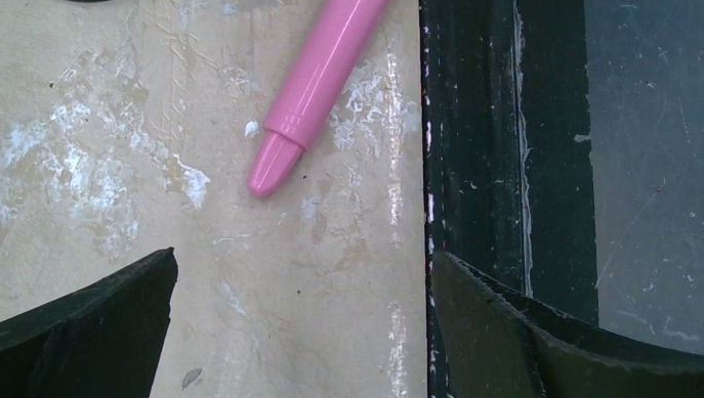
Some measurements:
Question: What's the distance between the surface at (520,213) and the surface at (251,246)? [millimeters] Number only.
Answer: 170

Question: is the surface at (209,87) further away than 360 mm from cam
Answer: no

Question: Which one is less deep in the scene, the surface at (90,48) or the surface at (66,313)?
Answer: surface at (66,313)

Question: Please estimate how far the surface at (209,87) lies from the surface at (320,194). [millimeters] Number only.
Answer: 94

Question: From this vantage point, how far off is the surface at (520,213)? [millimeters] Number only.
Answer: 287

